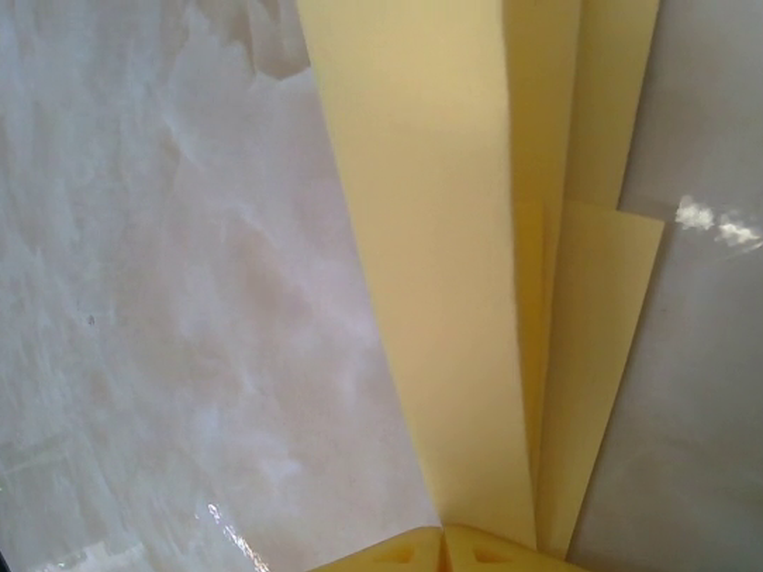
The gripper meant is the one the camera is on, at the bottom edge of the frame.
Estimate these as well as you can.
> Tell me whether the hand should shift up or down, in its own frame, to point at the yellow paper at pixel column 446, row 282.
up
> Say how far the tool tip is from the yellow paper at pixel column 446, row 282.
4.6 centimetres
